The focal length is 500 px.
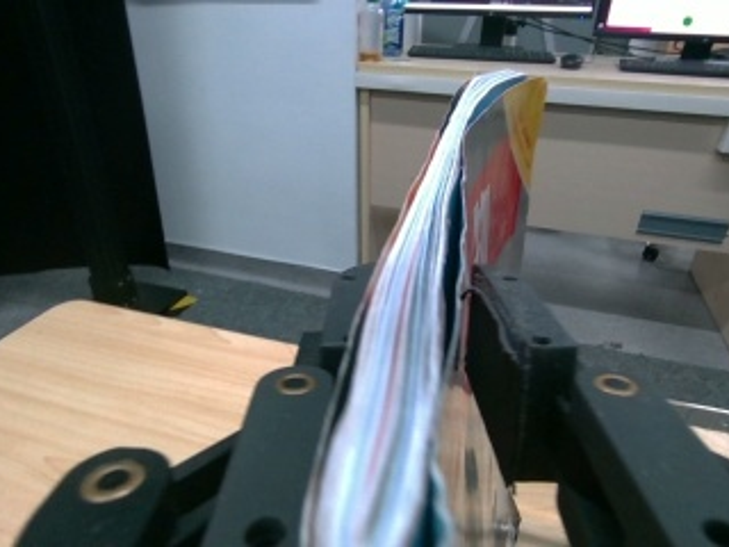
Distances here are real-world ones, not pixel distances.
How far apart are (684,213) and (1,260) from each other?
79.95 inches

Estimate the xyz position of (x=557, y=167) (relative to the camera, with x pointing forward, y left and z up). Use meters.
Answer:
(1.332, -0.526, 0.290)

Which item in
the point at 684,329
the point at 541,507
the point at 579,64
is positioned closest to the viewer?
the point at 541,507

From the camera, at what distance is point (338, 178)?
1.506 metres

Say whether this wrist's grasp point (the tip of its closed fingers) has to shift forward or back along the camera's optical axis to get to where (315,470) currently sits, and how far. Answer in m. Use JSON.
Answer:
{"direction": "back", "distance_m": 0.057}

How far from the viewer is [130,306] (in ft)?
5.269

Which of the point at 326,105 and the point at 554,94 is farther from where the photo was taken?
the point at 326,105

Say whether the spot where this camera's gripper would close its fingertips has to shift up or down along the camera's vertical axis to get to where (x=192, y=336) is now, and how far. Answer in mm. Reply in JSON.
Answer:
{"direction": "down", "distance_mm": 57}

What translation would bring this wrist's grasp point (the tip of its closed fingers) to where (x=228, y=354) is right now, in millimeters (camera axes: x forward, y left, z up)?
(372, 143, -72)

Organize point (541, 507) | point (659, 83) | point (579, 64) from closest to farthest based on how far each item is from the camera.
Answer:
point (541, 507) → point (659, 83) → point (579, 64)

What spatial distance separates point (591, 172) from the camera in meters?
1.308

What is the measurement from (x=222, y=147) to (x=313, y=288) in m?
0.551

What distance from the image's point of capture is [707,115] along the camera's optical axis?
3.799 ft

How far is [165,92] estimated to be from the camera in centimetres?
156.8

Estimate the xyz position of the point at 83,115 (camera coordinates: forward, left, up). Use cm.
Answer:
(133.4, 74.7, 42.1)

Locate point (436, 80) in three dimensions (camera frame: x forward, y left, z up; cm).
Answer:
(127.8, -18.7, 50.1)

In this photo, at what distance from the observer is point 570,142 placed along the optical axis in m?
1.289

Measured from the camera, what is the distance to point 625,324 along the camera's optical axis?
1.580 metres

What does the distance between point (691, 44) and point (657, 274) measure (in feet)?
2.682

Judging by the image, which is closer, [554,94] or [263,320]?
[554,94]

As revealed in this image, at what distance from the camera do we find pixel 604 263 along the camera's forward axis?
6.329 ft

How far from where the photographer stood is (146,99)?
1.604 meters

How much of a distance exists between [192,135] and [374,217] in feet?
2.121

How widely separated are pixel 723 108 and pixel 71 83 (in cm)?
160.6

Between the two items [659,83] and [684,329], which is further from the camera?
[684,329]

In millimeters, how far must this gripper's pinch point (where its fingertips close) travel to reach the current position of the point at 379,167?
1380

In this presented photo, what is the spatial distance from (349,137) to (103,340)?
3.479 feet
